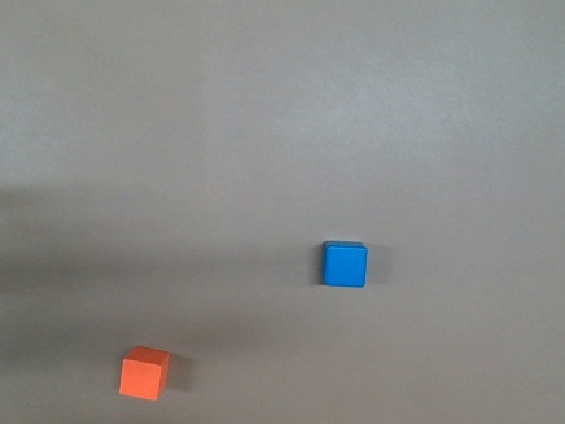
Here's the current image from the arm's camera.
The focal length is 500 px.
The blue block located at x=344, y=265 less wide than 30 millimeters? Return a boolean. False
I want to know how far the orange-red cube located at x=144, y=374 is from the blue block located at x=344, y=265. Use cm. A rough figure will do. 29 centimeters.
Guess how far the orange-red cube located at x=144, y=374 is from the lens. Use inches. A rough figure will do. 25 inches.
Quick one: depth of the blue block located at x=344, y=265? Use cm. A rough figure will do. 61 centimeters.
